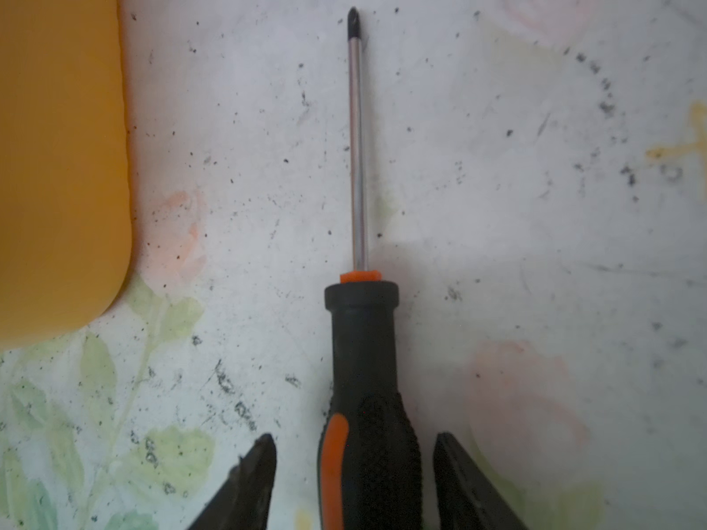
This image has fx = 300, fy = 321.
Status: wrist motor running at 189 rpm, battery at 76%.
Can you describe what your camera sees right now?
A screwdriver with a black and orange handle lies on a worn white surface with a faded floral pattern, between my two dark gripper fingers, with part of a yellow-orange object at the upper left.
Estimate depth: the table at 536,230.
It's about 9.4 cm away.
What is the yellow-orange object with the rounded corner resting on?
The white floral-patterned surface
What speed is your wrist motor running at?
189 rpm
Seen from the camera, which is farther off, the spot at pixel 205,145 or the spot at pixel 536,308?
That would be the spot at pixel 205,145.
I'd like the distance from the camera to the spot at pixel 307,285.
Maybe 11.6 cm.
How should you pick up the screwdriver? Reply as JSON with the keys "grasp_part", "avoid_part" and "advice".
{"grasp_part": "handle", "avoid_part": "pointed tip", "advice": "Close the fingers on both sides of the handle, grip firmly and lift straight up, keeping the tip away from people."}
